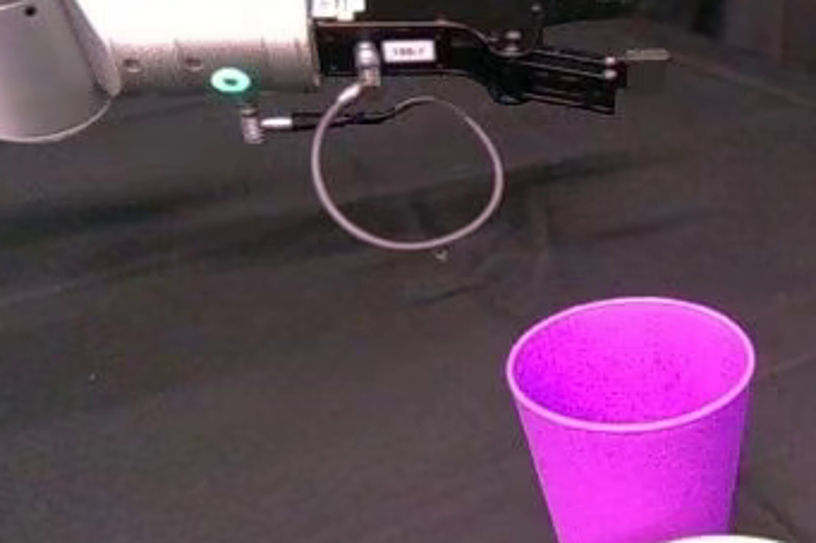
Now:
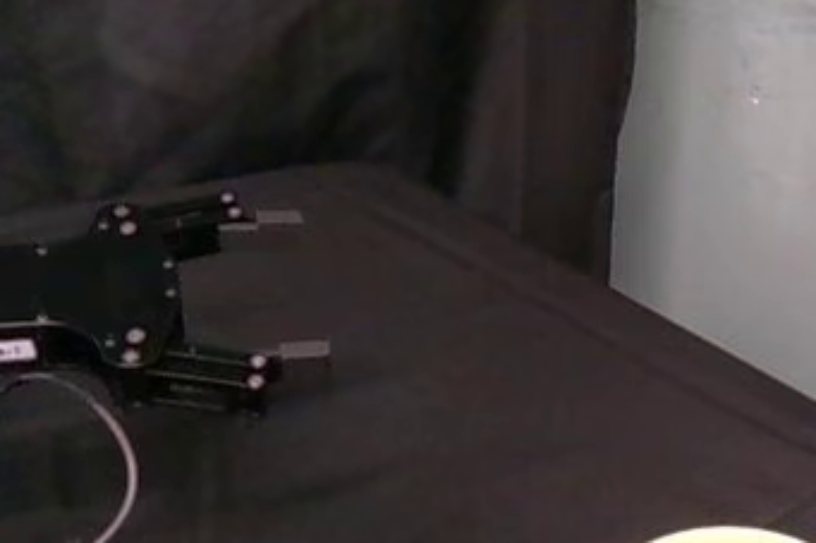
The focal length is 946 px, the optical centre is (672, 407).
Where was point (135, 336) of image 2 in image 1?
[512, 35]
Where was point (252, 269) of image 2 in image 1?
hidden
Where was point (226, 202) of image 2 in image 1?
out of view
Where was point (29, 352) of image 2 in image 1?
[430, 54]
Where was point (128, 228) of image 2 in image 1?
out of view
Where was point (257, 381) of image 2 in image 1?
[610, 73]
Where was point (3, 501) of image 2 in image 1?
[380, 231]
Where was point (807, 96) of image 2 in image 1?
out of view
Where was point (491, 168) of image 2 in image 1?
[751, 24]
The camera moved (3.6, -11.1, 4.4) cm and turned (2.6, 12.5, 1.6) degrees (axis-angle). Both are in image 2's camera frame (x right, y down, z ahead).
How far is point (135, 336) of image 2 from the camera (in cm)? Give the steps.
Match in image 1: (512, 35)
Lens distortion: small
Without the rotation = (512, 35) rotated by (-2.6, -12.5, -1.6) degrees = (282, 69)
Disparity in y = 69 - 336 = -267 px
Pixels from centre = 69 - 407 = -338 px
Depth = (focal length × move down - pixels from centre × move ahead) / disparity = (946 × (-11.1) - (-338) × 4.4) / (-267) = (-10500.6 - (-1487.2)) / (-267) = -9013.4 / (-267) = 33.8 cm
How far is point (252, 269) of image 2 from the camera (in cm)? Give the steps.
Match in image 1: hidden, so can't triangulate
Estimated depth ≈ 64.5 cm
